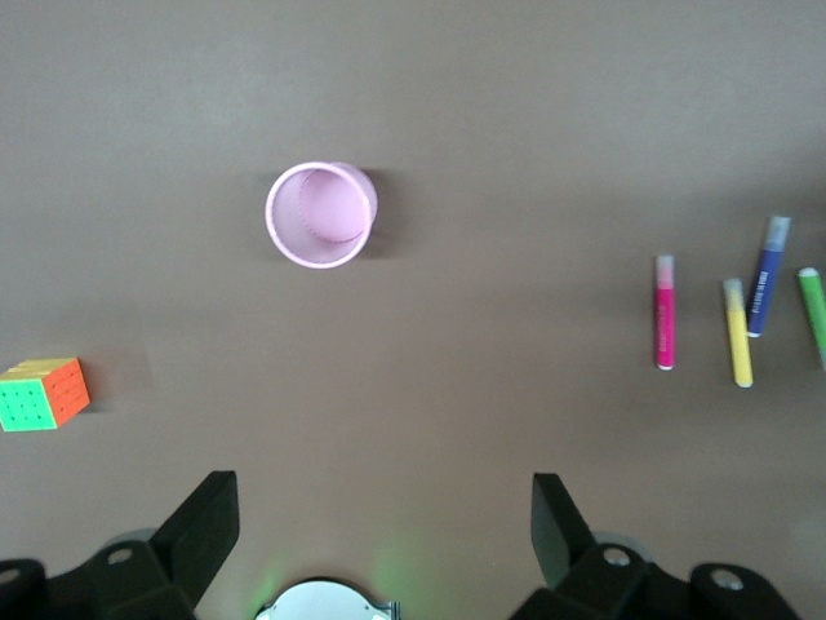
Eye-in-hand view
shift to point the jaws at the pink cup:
0.086 meters to the left; 0.146 meters up.
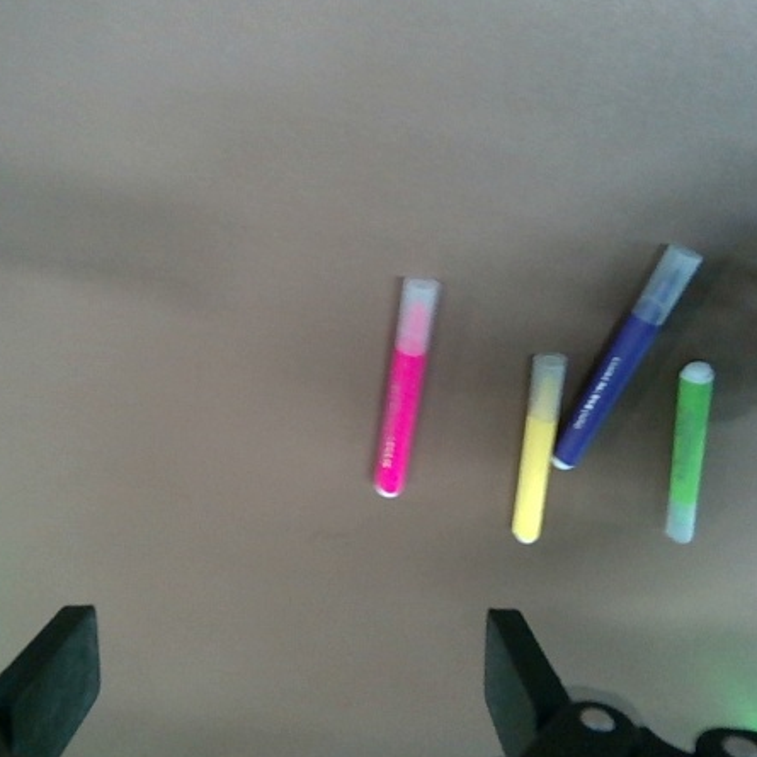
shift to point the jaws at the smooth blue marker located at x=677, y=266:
0.169 meters to the right; 0.111 meters up.
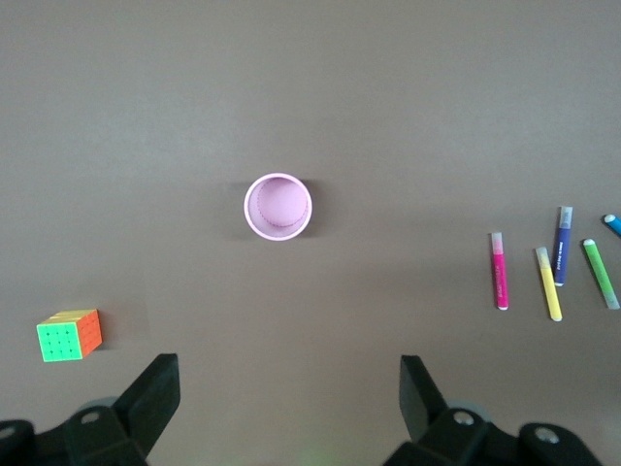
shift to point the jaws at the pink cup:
0.047 meters to the left; 0.077 meters up.
